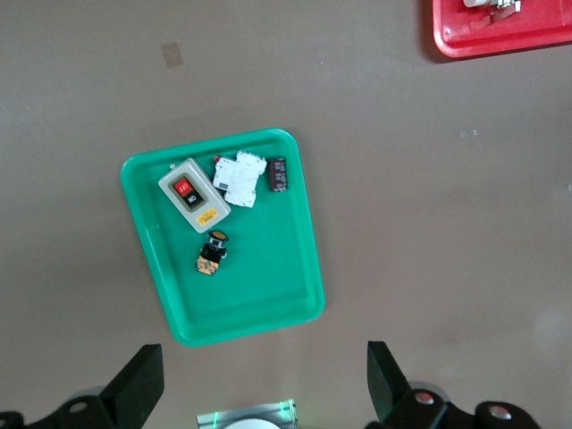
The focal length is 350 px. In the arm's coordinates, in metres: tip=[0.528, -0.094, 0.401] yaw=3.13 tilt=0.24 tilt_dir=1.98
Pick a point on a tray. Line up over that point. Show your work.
Tray: at (266, 288)
Where the gripper would land: (256, 185)
Gap right in the picture ≈ 0.009 m
Gap up in the picture ≈ -0.190 m
Picture right, in the arm's axes = (cos(yaw), sin(yaw)) = (cos(3.13), sin(3.13)) = (-1.000, 0.012)
Picture up, in the arm's axes = (-sin(yaw), cos(yaw)) = (-0.012, -1.000)
Move = gap right * picture right + gap up * picture up = 0.009 * (-1.000, 0.012) + (-0.190) * (-0.012, -1.000) = (-0.007, 0.190) m
Target = tip + move = (0.528, -0.094) + (-0.007, 0.190) = (0.521, 0.096) m
Length of the move = sqrt((-0.007)^2 + 0.190^2) = 0.190 m
Lined up to begin with (within 0.02 m)? 0.190 >= 0.02, so no
